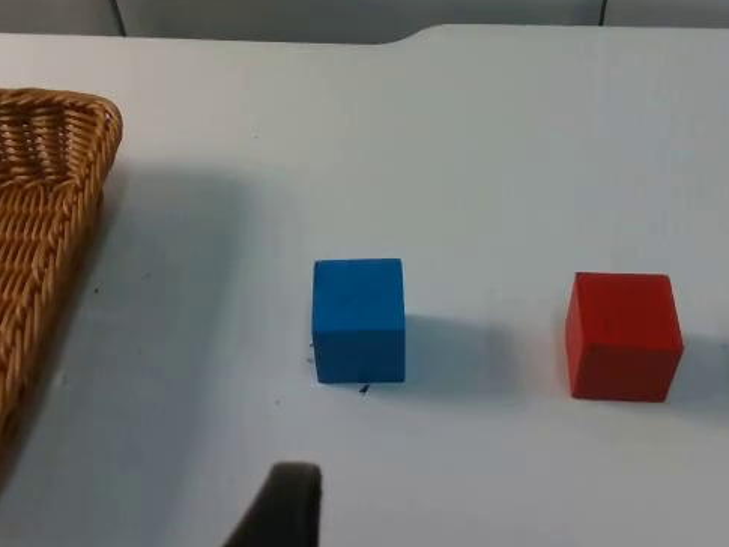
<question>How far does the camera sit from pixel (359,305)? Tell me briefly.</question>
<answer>Close to 0.478 metres.</answer>
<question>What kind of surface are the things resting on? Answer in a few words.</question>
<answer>A smooth white tabletop</answer>
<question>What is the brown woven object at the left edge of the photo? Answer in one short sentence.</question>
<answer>It is a wicker basket, only partly in view.</answer>
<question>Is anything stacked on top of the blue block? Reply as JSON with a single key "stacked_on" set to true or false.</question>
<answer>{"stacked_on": false}</answer>
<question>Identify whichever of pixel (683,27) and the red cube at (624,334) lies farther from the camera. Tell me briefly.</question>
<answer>I'd go with pixel (683,27).</answer>
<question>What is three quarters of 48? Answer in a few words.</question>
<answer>It is 36</answer>
